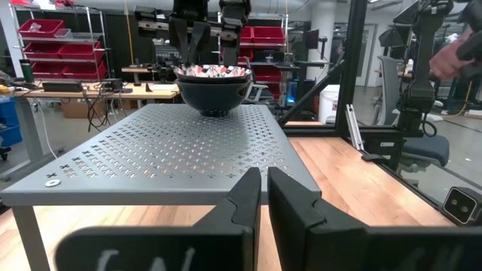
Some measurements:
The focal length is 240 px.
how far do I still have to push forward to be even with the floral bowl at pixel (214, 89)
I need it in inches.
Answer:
9.5 in
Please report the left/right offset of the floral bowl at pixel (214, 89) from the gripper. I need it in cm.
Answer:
left: 5.1 cm
